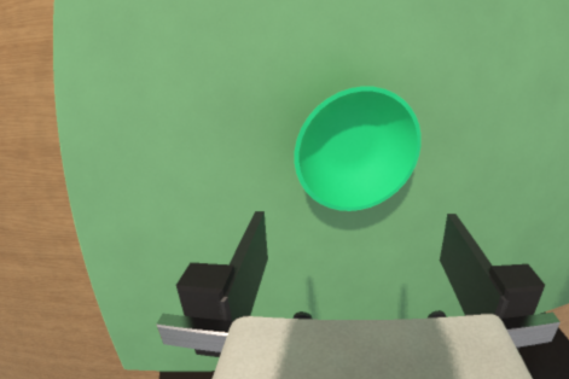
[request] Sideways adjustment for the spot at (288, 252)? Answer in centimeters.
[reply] Left 4.6 centimeters.
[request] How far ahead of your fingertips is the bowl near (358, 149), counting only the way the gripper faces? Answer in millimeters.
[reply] 109 millimeters.
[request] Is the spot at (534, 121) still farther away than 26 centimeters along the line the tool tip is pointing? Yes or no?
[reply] No.
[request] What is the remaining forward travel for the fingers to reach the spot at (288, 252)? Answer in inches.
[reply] 4.4 inches.
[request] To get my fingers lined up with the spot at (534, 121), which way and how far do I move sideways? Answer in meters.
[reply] Right 0.176 meters.
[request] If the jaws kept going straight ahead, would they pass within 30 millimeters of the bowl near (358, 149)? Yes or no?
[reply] Yes.
